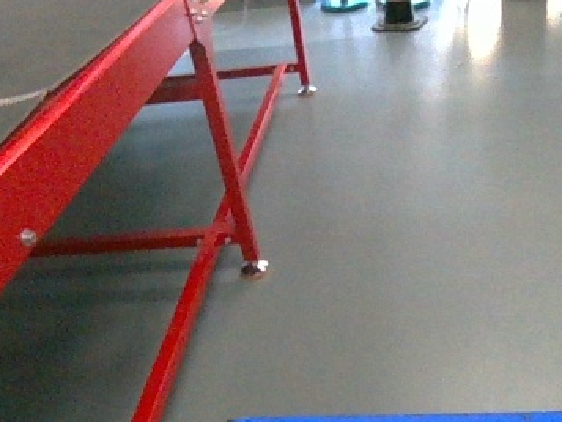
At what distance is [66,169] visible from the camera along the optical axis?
881 mm

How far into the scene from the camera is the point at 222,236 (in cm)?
184.0

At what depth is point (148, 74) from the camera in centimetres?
118.9

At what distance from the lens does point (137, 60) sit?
1146 millimetres

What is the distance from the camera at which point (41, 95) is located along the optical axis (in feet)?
3.06
